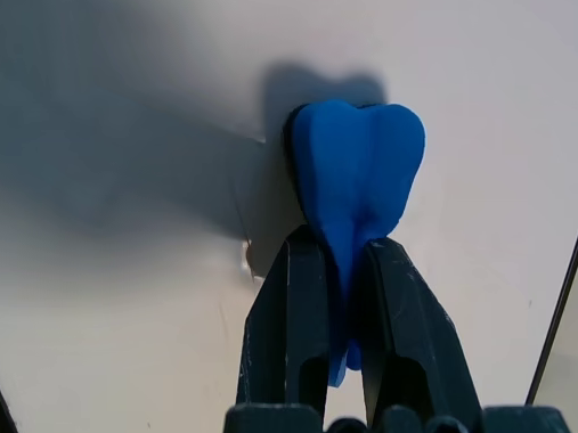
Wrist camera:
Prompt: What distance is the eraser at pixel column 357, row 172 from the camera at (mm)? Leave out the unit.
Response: 112

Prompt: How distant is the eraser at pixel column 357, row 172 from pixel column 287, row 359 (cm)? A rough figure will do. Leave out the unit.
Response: 5

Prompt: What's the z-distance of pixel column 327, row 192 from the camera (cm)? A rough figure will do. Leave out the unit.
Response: 11

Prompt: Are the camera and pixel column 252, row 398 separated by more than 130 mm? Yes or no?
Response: No.

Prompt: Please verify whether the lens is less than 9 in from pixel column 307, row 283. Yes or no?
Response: Yes.

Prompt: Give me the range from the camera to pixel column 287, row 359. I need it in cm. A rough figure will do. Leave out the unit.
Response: 8

